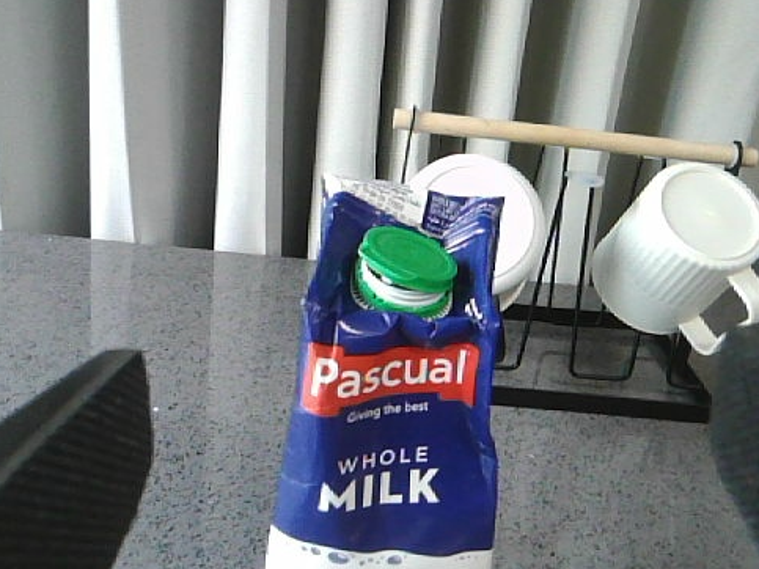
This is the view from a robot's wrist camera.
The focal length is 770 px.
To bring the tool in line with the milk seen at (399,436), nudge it left.
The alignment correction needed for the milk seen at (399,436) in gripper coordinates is 1.1 centimetres left and 7.3 centimetres down.
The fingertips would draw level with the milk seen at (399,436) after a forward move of 9.1 centimetres.
